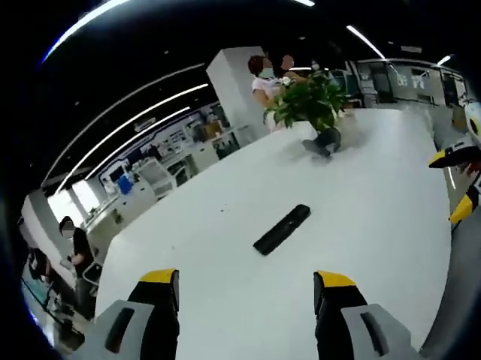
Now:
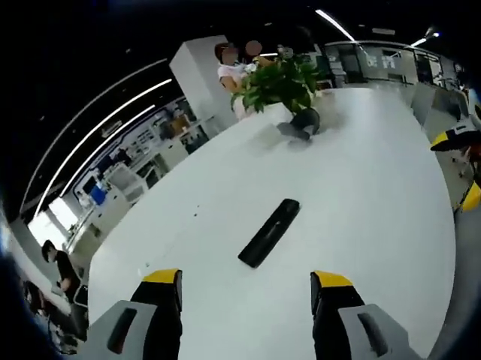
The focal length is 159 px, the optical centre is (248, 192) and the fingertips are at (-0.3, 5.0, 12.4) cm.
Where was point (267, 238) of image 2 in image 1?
[279, 233]
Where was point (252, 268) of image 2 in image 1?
[263, 256]
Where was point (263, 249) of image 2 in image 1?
[275, 241]
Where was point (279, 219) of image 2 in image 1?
[292, 220]
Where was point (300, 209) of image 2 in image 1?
[311, 214]
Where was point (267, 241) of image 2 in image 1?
[279, 235]
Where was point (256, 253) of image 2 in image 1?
[269, 243]
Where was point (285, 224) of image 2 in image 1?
[296, 224]
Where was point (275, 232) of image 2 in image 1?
[287, 229]
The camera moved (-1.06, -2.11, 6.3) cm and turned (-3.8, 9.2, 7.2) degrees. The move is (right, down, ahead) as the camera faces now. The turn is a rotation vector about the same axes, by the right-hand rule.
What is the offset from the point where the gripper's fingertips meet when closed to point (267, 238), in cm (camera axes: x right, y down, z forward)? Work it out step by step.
Match in image 1: (279, 233)
Lens distortion: small
Without the rotation = (279, 233) rotated by (3.8, -9.2, -7.2) degrees = (257, 219)
Shift in y = 219 - 238 = -19 px
Pixels from centre = 219 - 192 = 27 px
Depth = (focal length × move down - pixels from centre × move ahead) / shift = (159 × (-2.11) - 27 × 6.3) / (-19) = (-335.49 - 170.1) / (-19) = -505.59 / (-19) = 26.6 cm
Right of the camera ≈ 3.2 cm
Down from the camera ≈ 8.1 cm
From the fingertips = (right, down, depth) - fingertips = (3.2, 8.1, 26.6) - (-0.3, 5.0, 12.4) = (3.5, 3.1, 14.2) cm
Is that point where the fingertips would close? no
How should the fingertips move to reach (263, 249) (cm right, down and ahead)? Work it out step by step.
Match in image 1: (275, 241)
Lens distortion: small
Without the rotation = (275, 241) rotated by (3.8, -9.2, -7.2) degrees = (254, 227)
Shift in y = 227 - 249 = -22 px
Pixels from centre = 227 - 192 = 35 px
Depth = (focal length × move down - pixels from centre × move ahead) / shift = (159 × (-2.11) - 35 × 6.3) / (-22) = (-335.49 - 220.5) / (-22) = -555.99 / (-22) = 25.3 cm
Right of the camera ≈ 2.5 cm
Down from the camera ≈ 9.6 cm
From the fingertips = (right, down, depth) - fingertips = (2.5, 9.6, 25.3) - (-0.3, 5.0, 12.4) = (2.8, 4.6, 12.9) cm
Is that point where the fingertips would close? no
